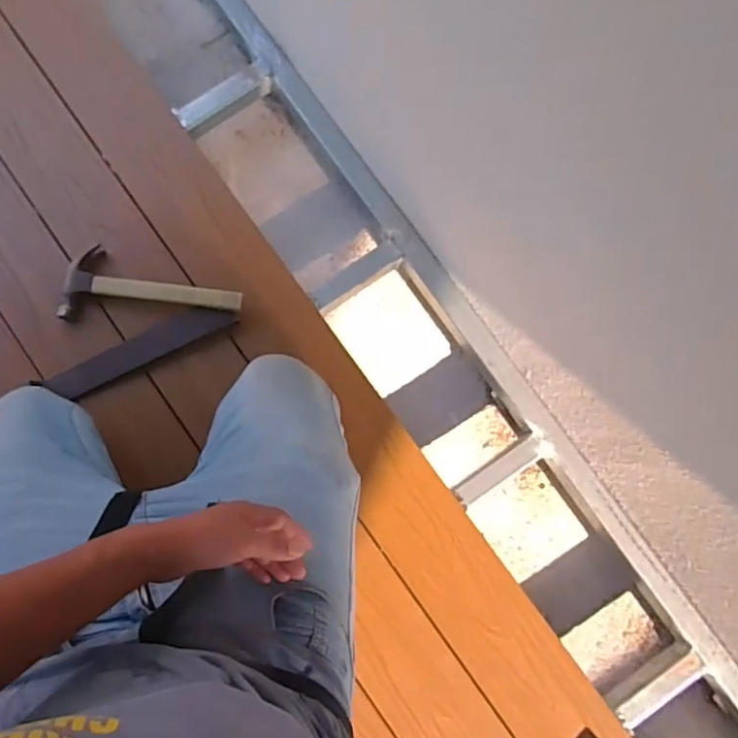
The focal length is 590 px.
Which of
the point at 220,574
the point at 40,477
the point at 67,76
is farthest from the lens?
the point at 67,76

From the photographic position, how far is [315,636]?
1.810ft

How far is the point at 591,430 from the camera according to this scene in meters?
0.938

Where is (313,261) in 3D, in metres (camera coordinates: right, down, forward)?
(-0.105, -0.187, 1.081)

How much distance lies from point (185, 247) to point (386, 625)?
672 mm

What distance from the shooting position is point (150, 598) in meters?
0.535

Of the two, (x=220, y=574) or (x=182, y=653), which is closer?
(x=182, y=653)

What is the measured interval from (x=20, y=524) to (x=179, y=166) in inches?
25.15

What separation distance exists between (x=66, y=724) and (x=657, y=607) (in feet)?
3.139

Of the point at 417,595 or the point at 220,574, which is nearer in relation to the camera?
the point at 220,574

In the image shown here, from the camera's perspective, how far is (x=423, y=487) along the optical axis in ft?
3.031

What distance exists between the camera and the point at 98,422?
2.671 ft

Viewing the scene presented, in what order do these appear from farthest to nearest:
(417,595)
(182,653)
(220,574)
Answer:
(417,595)
(220,574)
(182,653)

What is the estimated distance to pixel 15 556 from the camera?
22.67 inches

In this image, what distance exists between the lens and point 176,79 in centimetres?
115.9

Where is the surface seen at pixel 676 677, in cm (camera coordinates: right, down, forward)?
(45.8, 47.1, 93.1)

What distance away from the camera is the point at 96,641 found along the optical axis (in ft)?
1.619

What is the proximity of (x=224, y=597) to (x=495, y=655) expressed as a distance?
0.507 metres

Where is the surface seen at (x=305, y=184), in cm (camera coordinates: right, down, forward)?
(-12.4, -33.4, 113.1)

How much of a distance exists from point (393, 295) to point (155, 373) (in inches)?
18.03

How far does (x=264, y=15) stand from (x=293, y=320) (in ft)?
1.764

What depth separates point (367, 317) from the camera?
1.120m
